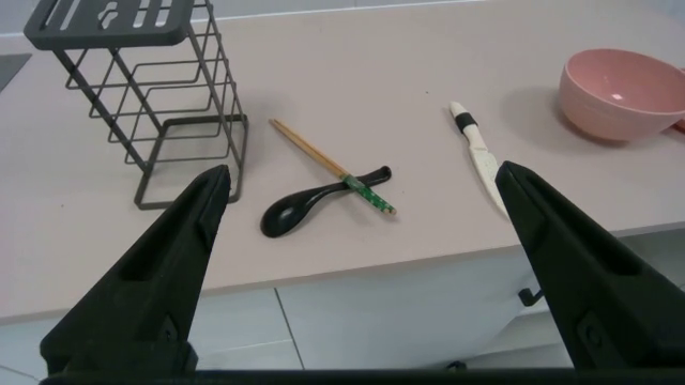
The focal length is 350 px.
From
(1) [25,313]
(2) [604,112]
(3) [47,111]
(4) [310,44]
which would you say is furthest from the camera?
(4) [310,44]

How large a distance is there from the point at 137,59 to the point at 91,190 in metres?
0.32

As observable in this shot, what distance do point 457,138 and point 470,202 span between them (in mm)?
113

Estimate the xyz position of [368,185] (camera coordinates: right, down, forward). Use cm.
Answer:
(3.1, -1.4, 41.0)

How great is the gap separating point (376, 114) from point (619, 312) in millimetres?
458

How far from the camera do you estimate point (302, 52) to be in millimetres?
636

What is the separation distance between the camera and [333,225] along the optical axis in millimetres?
379

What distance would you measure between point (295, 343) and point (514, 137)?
0.44 meters

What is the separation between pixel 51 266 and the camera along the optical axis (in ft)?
1.18

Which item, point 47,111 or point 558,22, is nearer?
point 47,111

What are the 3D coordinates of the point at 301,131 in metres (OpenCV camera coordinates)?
(-0.056, -0.092, 0.486)

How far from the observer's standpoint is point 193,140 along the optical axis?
477mm

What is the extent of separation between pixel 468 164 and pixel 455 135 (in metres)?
0.06

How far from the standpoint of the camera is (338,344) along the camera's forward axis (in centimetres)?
57.9

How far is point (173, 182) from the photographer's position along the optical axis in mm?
428

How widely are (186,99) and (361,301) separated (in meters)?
0.40

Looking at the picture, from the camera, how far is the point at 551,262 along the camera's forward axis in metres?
0.10

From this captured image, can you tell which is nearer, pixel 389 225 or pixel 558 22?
pixel 389 225

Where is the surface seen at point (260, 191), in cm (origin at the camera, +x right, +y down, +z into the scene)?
(-9.6, -0.6, 41.3)

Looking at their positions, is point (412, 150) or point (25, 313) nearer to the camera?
point (25, 313)

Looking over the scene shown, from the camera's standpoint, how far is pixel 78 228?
0.39 m

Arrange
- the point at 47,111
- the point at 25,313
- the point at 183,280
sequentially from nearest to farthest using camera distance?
the point at 183,280 → the point at 25,313 → the point at 47,111

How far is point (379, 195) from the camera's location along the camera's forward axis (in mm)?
405
